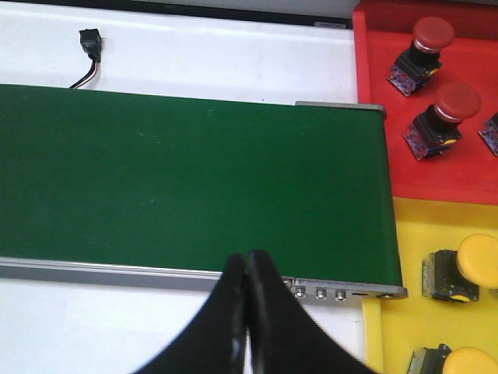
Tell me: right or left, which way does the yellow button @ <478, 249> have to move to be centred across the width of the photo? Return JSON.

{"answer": "left"}

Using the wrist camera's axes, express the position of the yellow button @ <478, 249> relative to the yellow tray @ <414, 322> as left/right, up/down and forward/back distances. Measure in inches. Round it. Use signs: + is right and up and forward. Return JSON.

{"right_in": 1, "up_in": 3, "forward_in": -2}

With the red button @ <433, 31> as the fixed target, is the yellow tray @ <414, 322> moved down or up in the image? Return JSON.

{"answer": "up"}

